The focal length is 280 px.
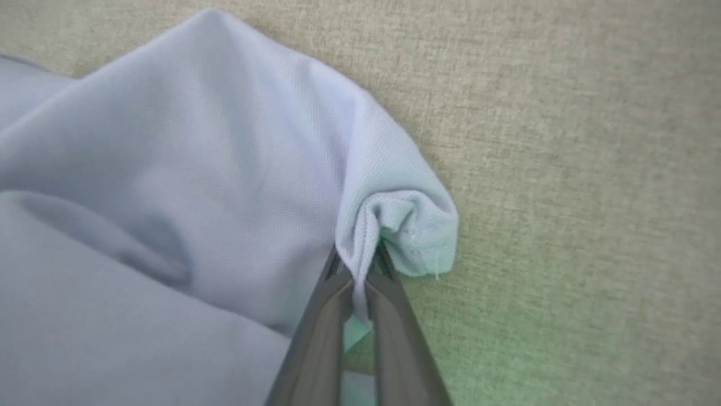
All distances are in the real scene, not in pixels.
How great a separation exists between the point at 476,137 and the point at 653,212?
2.24 inches

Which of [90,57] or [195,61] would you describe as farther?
[90,57]

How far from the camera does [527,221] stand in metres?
0.087

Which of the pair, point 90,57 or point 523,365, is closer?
point 523,365

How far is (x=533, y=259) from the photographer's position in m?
0.086

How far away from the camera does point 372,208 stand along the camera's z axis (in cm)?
8.3

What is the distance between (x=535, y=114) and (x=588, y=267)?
0.050 metres

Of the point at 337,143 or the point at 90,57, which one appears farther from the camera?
the point at 90,57

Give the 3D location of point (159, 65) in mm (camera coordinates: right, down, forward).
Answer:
(-71, -48, 95)

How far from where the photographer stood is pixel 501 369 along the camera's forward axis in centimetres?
8.7

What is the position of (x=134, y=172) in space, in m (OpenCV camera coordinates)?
(-0.086, -0.011, 0.103)

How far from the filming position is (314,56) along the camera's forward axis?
0.338ft

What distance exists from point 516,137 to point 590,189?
0.027 meters

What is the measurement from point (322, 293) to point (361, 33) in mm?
91

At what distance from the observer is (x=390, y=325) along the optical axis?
2.52 inches

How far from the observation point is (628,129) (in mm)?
83

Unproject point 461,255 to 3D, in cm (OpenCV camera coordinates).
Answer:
(3.3, 1.7, 9.1)

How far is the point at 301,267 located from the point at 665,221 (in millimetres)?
115

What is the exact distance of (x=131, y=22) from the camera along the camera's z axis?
0.121 meters

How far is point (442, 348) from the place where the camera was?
0.298 ft

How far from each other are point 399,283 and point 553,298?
0.051m
